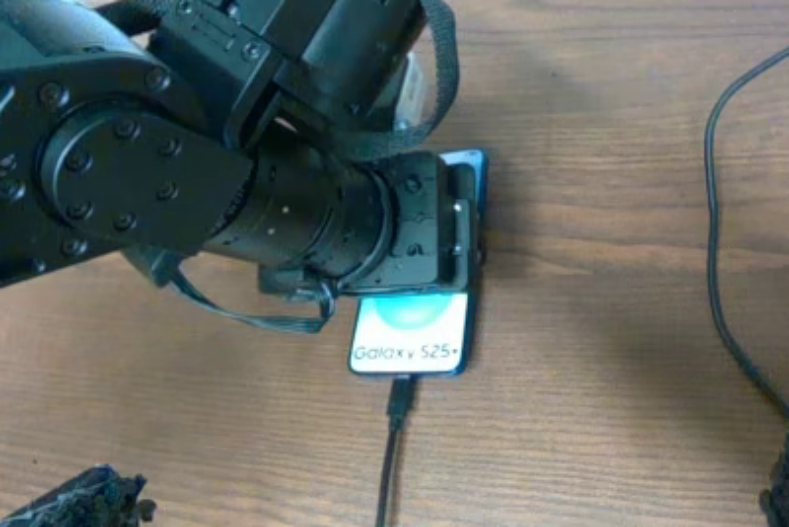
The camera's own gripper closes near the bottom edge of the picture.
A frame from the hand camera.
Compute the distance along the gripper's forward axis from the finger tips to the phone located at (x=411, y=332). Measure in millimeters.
265 millimeters

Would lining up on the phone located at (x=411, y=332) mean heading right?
no

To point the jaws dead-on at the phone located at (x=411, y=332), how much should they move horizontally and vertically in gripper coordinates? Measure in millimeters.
13 millimeters to the left; 118 millimeters down

